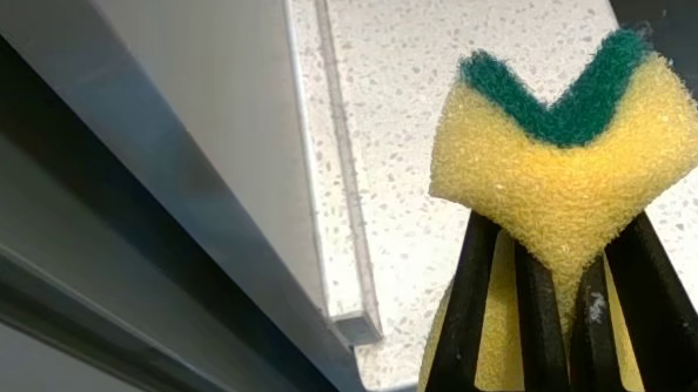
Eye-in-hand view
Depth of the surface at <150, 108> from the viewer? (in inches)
Estimated at 6.7 inches.

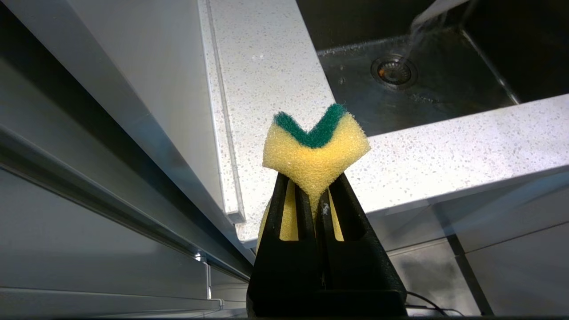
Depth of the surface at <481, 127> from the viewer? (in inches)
Estimated at 15.5 inches.

